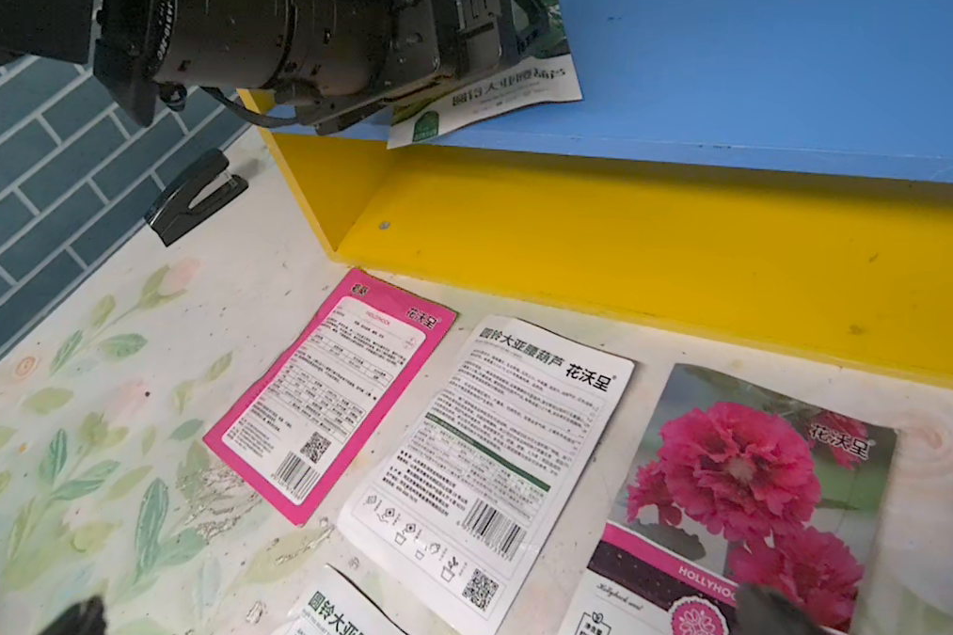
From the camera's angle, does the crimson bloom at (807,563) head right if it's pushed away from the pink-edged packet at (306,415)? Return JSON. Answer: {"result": "yes"}
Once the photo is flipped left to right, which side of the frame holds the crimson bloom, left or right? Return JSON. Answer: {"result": "left"}
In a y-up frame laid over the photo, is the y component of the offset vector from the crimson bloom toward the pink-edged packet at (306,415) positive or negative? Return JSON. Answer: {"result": "positive"}
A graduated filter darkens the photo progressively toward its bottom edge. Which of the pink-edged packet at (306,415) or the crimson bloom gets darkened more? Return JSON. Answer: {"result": "the crimson bloom"}
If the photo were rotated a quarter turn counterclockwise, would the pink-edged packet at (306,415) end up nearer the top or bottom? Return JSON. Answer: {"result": "bottom"}
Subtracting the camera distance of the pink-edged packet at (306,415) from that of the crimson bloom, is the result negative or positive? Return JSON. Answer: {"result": "negative"}
